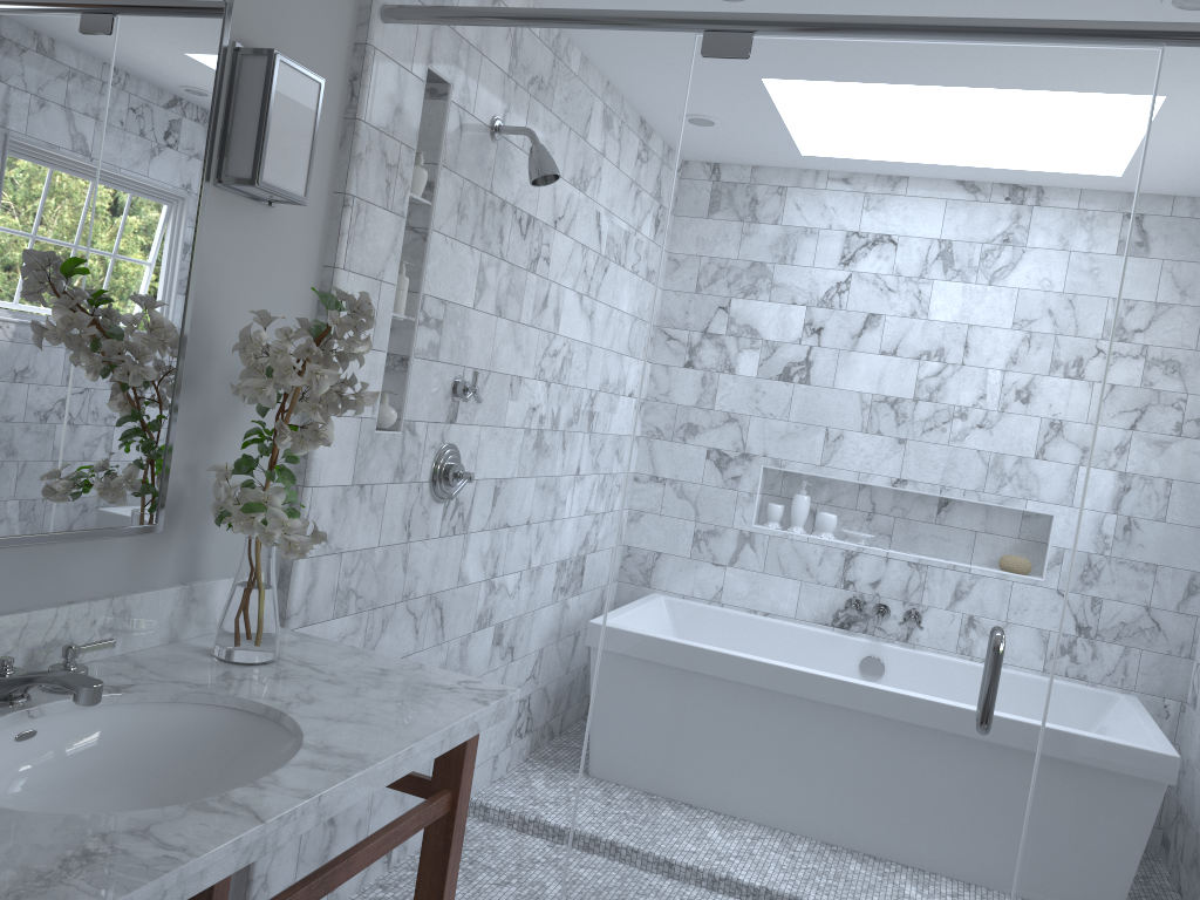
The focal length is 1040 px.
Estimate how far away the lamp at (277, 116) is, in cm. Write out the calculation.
Edge pixels: (279, 52), (260, 200)
True span: about 28.7 cm
Apparent span = sqrt((279 - 260)^2 + (200 - 52)^2) = 149 px
Distance from the camera = focal length * true span / apparent span = 1040 * 28.7 / 149 = 200.3 cm
